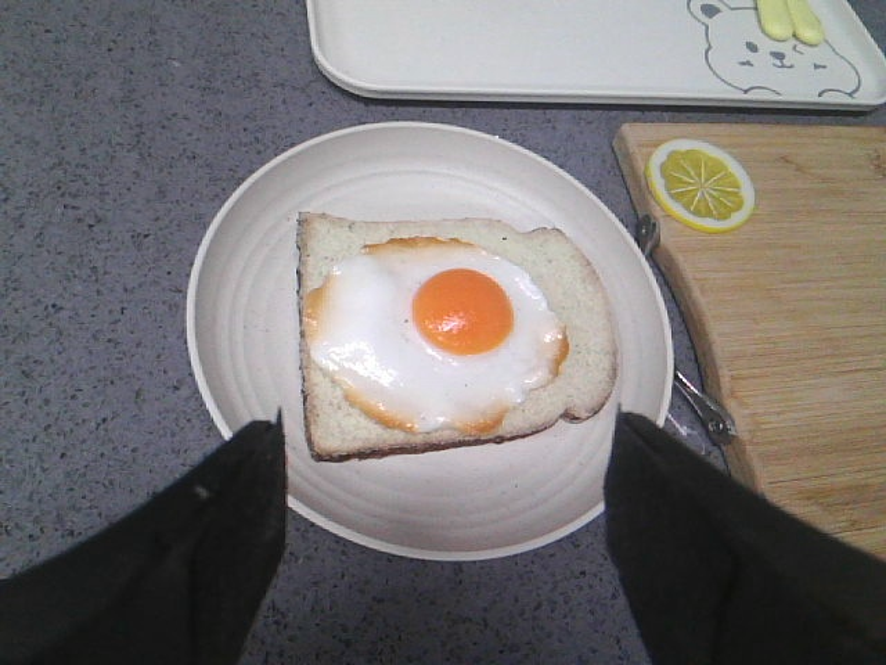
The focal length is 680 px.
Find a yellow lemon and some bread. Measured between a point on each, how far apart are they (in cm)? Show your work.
Yellow lemon: at (697, 180), depth: about 35.7 cm
Bread: at (339, 432), depth: about 25.3 cm
Offset in the image plane: about 20.5 cm
Depth offset = 35.7 - 25.3 = 10.4 cm
Total distance = sqrt(offset in the image plane^2 + depth offset^2) = sqrt(20.5^2 + 10.4^2) = 23.0 cm
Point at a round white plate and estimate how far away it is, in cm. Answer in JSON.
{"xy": [485, 502], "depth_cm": 26.2}
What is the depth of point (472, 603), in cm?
25.0
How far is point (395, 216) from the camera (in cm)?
32.5
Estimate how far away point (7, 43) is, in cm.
33.9
